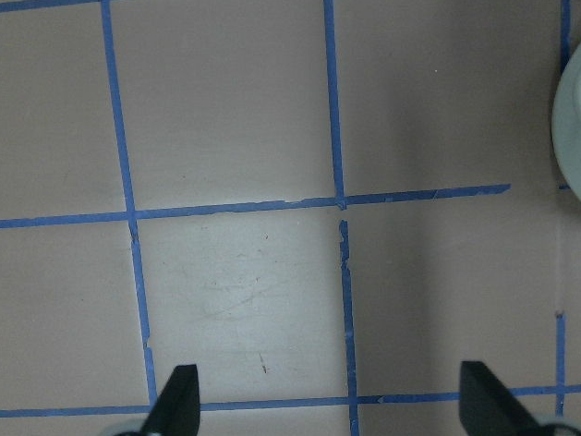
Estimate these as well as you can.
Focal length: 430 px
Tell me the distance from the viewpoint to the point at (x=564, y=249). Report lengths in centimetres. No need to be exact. 47 centimeters
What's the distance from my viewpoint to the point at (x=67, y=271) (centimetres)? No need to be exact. 50 centimeters
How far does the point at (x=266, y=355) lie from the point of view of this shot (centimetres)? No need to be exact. 50 centimeters
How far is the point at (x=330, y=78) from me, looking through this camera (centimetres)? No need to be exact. 46 centimeters
